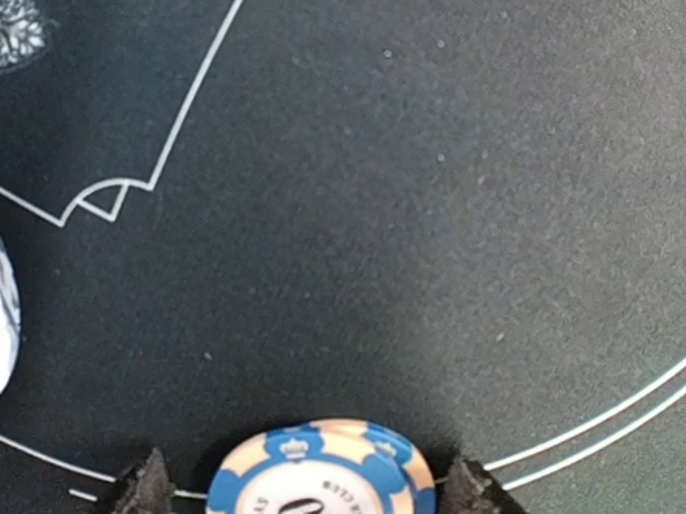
Query: How big is the gap between the gripper tips and the chip at x=302, y=497?
Result: 6 mm.
